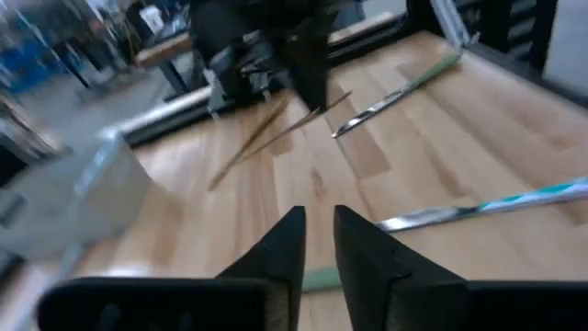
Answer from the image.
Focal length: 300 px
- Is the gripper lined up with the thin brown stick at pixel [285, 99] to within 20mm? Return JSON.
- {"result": false}
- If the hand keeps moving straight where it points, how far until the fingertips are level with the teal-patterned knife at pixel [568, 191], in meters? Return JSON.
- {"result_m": 0.110}
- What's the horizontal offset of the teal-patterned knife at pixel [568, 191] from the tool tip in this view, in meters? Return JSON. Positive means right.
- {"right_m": 0.198}
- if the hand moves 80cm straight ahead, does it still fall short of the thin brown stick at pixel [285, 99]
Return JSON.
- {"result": false}
